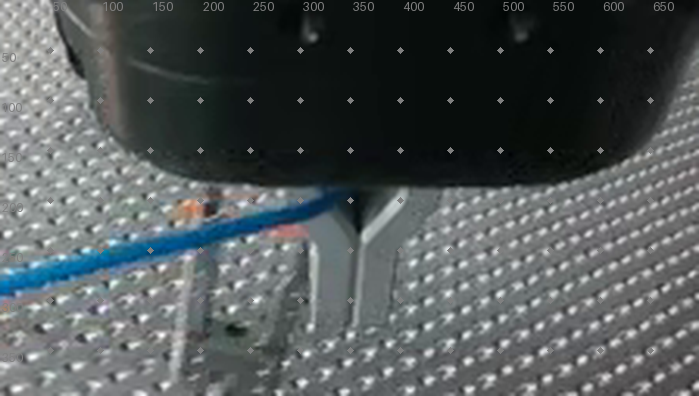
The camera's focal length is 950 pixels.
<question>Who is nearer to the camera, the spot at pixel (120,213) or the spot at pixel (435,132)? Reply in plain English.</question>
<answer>Comparing the spot at pixel (120,213) with the spot at pixel (435,132), the nearer to the camera is the spot at pixel (435,132).</answer>
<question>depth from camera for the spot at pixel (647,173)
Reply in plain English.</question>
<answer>By my estimate, the spot at pixel (647,173) is 68.3 cm from the camera.</answer>
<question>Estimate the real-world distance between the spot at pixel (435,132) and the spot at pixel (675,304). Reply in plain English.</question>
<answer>The spot at pixel (435,132) and the spot at pixel (675,304) are 49.2 cm apart.</answer>
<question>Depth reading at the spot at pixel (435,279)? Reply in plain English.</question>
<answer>The spot at pixel (435,279) is at a depth of 52.2 cm.</answer>
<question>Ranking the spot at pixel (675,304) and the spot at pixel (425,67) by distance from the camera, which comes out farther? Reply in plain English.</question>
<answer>Given the spot at pixel (675,304) and the spot at pixel (425,67), the farther one from the lens is the spot at pixel (675,304).</answer>
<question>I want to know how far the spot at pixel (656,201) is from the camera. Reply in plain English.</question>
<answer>Measured from the camera, the spot at pixel (656,201) is 65.1 cm away.</answer>
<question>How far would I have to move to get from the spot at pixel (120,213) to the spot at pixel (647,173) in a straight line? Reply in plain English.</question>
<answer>Measured in 3D, the distance from the spot at pixel (120,213) to the spot at pixel (647,173) is 37.6 cm.</answer>
